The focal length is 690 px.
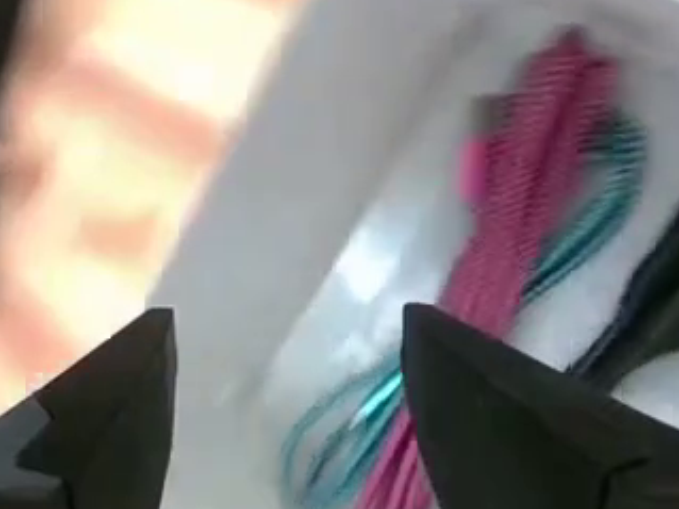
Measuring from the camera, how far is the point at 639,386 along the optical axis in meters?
0.204

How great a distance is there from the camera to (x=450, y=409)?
91 mm

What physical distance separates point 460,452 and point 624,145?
0.140m

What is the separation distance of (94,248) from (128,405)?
0.259 m

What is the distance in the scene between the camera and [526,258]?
0.684ft

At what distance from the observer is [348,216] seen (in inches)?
9.64

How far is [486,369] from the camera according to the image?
85mm

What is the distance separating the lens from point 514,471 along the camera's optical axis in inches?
3.04

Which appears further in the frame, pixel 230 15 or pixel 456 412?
pixel 230 15

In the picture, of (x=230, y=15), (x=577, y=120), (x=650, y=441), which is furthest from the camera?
(x=230, y=15)

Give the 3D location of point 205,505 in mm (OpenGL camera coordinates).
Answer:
(-56, -103, -284)

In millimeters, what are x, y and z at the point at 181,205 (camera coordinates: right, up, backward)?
(-67, 21, -287)

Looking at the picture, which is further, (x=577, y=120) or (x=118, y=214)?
(x=118, y=214)

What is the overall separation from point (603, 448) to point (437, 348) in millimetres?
28

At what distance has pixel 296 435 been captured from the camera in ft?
0.851

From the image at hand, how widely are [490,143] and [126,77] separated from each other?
17.3 centimetres

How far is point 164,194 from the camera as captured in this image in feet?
0.959

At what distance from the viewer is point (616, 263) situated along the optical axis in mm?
205

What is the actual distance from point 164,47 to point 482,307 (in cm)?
17.5

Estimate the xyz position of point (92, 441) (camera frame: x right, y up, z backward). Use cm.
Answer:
(-2.3, -1.8, -6.3)

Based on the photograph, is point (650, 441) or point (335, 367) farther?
point (335, 367)

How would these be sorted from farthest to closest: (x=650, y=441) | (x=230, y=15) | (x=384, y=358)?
(x=230, y=15), (x=384, y=358), (x=650, y=441)

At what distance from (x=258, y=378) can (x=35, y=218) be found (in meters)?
0.158
